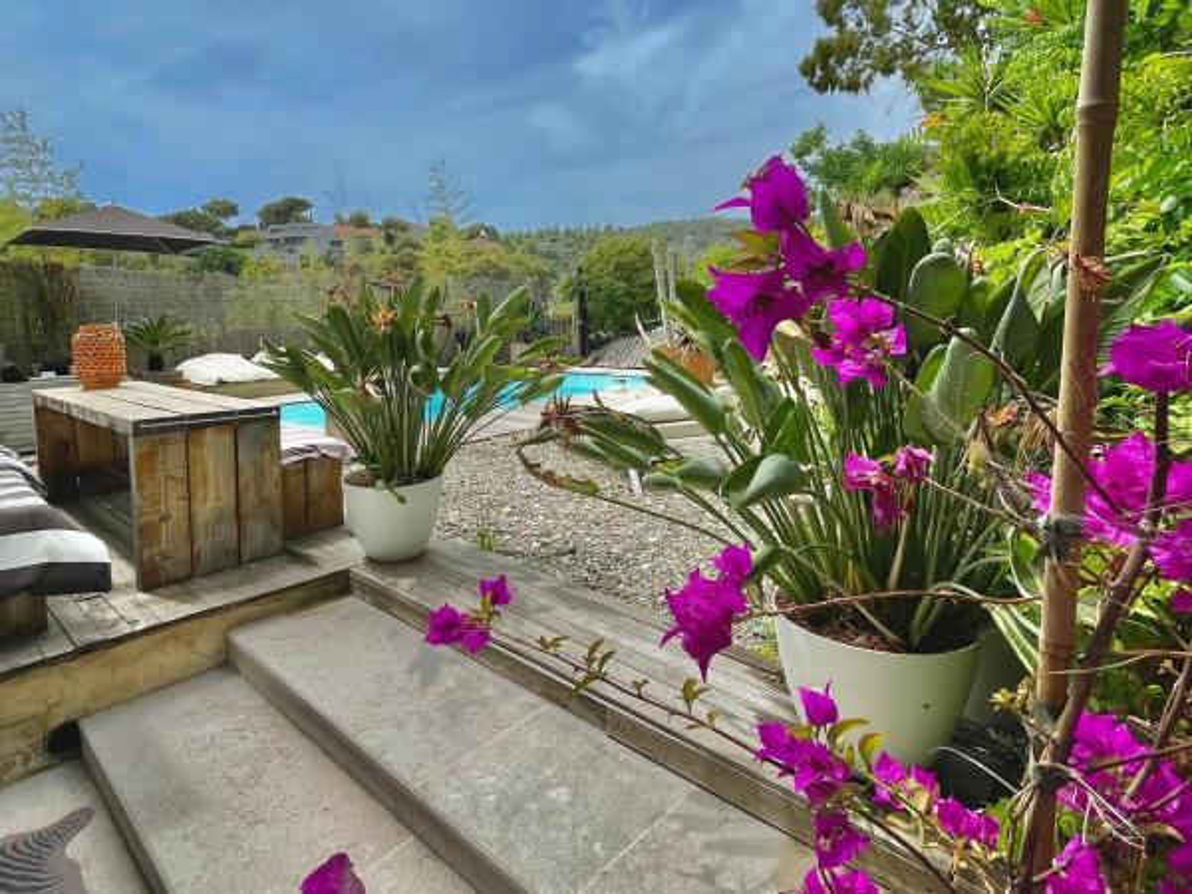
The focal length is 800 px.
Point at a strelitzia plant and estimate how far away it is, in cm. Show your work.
Position in the image: (841, 416)
Edge pixels: (722, 205), (980, 630)
Apparent size = sqrt((980 - 722)**2 + (630 - 205)**2) = 497 px
True size ~ 105.9 cm
Depth = focal length * true size / apparent size = 800 * 105.9 / 497 = 170.5 cm
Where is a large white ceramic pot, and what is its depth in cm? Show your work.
Position in the image: (885, 688)
Edge pixels: (779, 650), (960, 714)
Apparent size = sqrt((960 - 779)**2 + (714 - 650)**2) = 192 px
True size ~ 40.9 cm
Depth = focal length * true size / apparent size = 800 * 40.9 / 192 = 170.4 cm
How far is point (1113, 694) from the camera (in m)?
1.47
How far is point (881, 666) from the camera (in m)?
1.68
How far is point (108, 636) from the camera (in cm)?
243.4
